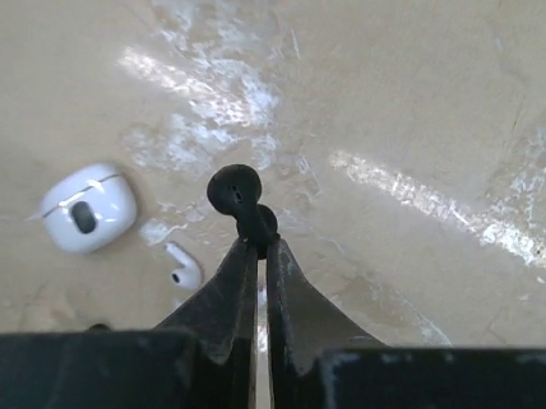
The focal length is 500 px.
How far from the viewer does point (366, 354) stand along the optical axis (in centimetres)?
3.4

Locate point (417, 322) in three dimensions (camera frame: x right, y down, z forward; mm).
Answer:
(79, 65, 276)

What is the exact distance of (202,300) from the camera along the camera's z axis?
0.096m

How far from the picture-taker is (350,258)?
0.927 ft

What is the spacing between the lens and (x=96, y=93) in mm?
309

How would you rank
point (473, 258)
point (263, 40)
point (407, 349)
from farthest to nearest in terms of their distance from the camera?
point (263, 40) > point (473, 258) > point (407, 349)

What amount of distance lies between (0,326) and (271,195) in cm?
18.8

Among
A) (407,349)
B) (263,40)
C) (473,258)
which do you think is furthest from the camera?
(263,40)

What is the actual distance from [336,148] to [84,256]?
0.164 metres

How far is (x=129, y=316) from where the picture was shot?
0.299m

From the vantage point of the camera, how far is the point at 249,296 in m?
0.101

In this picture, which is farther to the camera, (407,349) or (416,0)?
(416,0)

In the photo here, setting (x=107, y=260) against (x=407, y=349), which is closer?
(x=407, y=349)

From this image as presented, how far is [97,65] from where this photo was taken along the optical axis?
310 mm

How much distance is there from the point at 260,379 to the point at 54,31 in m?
0.288

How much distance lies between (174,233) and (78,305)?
2.91 inches

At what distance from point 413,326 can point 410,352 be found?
0.844ft

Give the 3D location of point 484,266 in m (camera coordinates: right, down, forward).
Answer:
(0.114, 0.034, 0.272)

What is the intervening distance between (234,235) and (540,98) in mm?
186

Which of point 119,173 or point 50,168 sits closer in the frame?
point 119,173

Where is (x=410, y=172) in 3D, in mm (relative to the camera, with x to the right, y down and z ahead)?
(76, -18, 280)

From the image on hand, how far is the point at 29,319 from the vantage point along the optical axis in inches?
12.10

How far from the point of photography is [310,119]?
290mm
